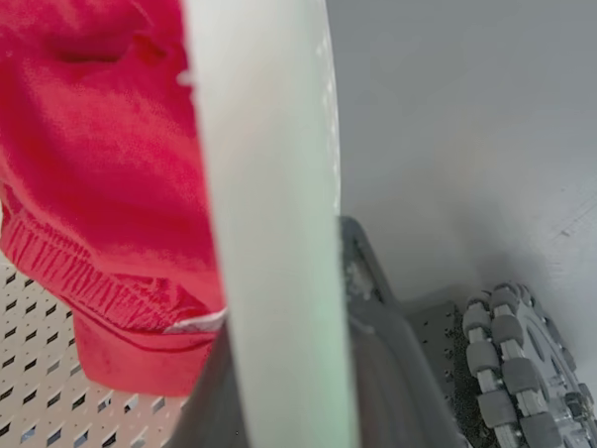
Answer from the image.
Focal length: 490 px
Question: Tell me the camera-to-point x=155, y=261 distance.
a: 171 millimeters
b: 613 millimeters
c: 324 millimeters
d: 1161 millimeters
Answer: a: 171 millimeters

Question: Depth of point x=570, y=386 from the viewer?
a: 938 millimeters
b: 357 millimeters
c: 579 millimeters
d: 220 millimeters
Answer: b: 357 millimeters

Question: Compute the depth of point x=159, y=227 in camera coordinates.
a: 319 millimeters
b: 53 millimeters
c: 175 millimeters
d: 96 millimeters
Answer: c: 175 millimeters

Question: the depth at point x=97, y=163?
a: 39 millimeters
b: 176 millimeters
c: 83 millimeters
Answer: b: 176 millimeters

